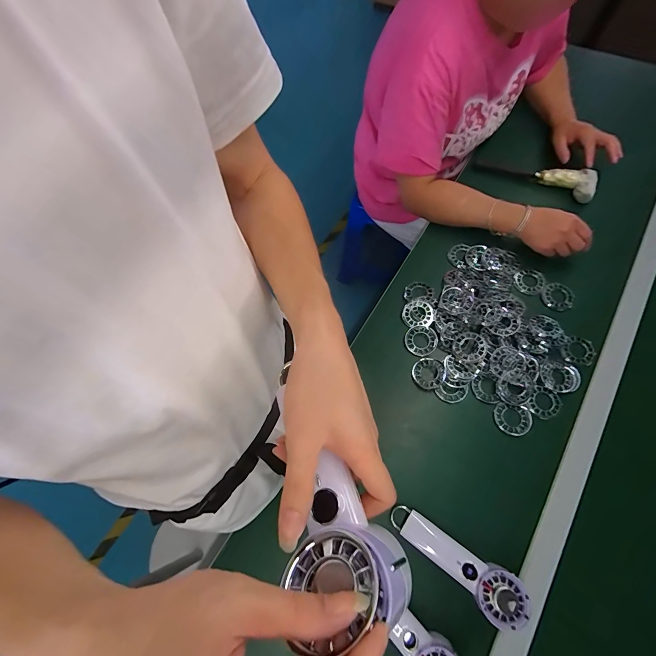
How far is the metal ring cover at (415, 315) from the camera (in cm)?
64.4
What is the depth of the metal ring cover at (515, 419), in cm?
56.3
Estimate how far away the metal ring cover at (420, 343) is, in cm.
62.8
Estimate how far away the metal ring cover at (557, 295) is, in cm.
64.7
